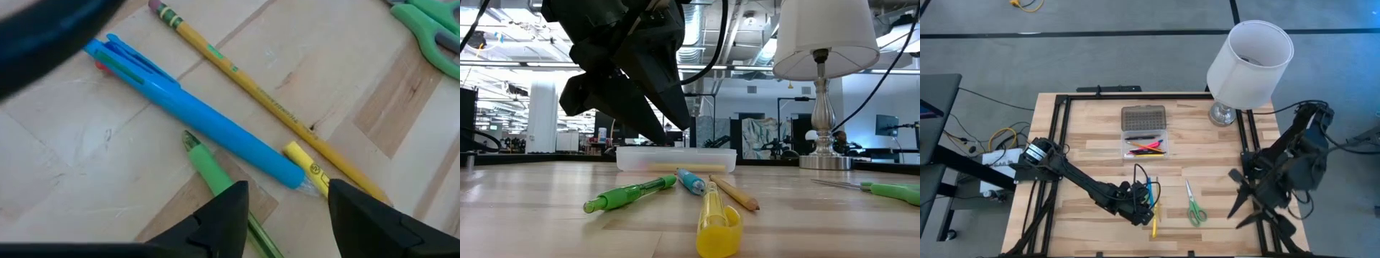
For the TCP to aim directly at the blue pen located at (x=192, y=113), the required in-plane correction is 49 millimeters to the left and 22 millimeters up.
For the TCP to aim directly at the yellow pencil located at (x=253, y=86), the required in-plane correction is 17 millimeters to the left and 33 millimeters up.
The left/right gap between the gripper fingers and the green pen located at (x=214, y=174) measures 36 millimeters to the left.
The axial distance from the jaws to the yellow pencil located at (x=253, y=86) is 69 millimeters.
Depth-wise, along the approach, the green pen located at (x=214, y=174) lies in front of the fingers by 32 millimeters.
